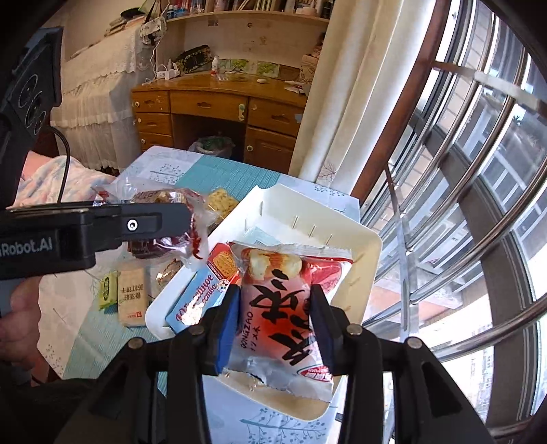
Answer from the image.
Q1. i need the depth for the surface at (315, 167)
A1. 50.8 centimeters

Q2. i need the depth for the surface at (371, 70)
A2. 25.3 centimeters

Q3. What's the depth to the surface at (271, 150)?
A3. 102.7 centimeters

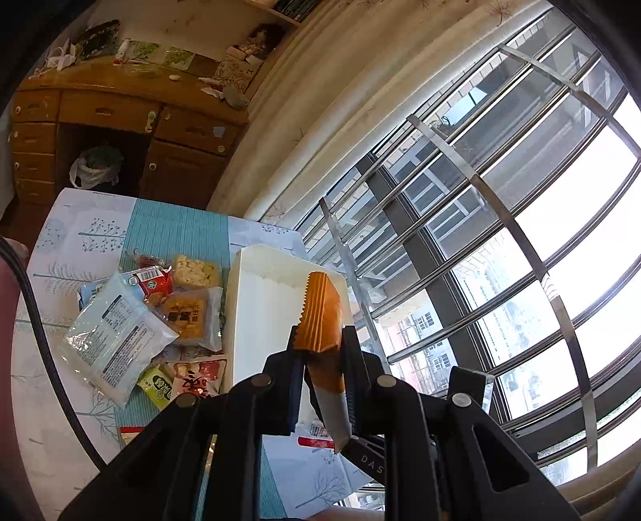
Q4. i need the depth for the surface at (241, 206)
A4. 64.5 centimeters

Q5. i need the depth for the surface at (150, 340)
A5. 29.4 centimeters

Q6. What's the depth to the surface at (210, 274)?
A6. 44.0 centimeters

